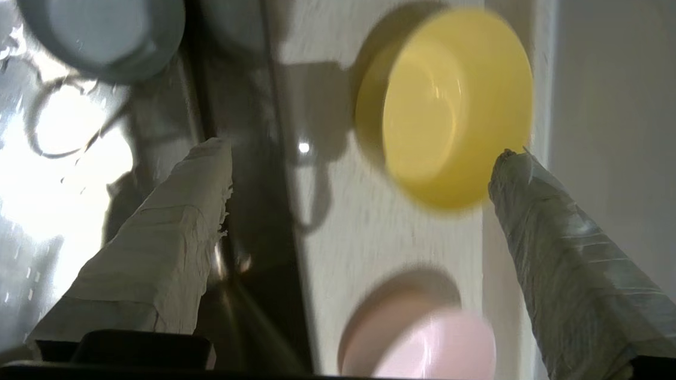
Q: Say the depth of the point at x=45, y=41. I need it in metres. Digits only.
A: 0.327
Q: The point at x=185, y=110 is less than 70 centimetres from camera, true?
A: yes
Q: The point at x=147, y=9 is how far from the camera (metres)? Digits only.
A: 0.348
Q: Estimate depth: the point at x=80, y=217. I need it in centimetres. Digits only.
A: 37.1
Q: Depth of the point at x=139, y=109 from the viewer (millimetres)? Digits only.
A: 372
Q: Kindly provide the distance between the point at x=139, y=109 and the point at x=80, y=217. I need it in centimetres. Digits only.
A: 12.1
